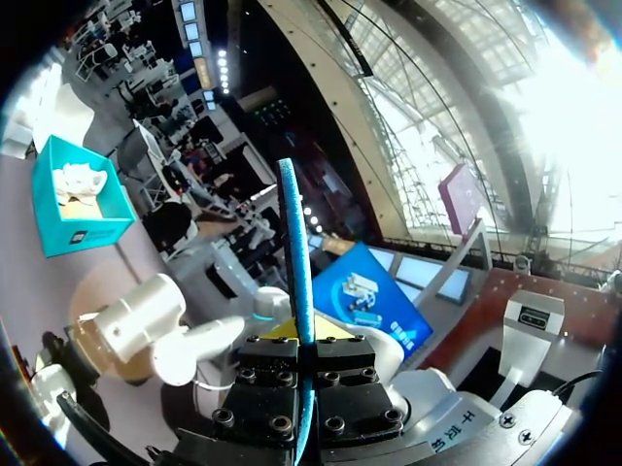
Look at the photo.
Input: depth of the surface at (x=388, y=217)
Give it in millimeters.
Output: I'd say 5483 mm.
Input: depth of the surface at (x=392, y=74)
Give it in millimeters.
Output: I'd say 3164 mm.
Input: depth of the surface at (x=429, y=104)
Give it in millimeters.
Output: I'd say 3016 mm.
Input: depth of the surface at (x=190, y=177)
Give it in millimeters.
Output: I'd say 2854 mm.
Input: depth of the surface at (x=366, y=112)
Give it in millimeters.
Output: I'd say 4327 mm.
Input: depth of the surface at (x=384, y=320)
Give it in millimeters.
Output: I'd say 1447 mm.
